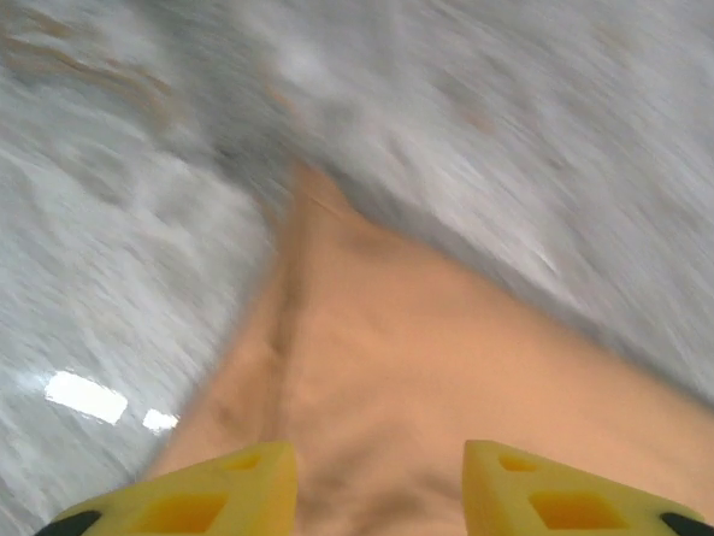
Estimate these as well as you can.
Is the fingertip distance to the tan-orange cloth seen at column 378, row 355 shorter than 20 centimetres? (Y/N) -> Y
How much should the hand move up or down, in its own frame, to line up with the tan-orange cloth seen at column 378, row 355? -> 3.4 centimetres down
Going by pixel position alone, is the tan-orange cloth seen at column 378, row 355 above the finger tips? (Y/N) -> Y
